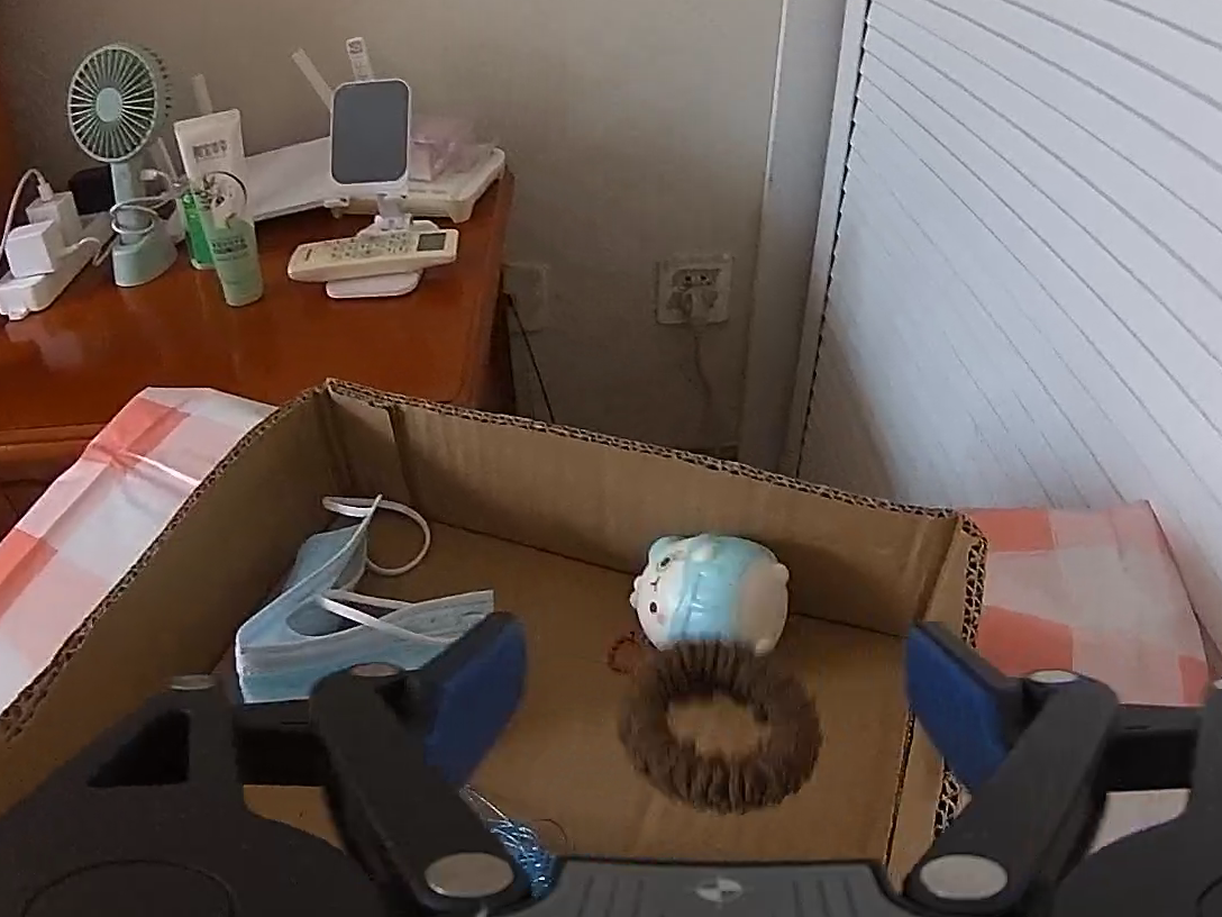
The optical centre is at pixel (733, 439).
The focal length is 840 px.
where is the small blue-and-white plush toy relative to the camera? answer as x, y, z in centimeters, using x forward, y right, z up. (25.4, -0.2, -4.7)
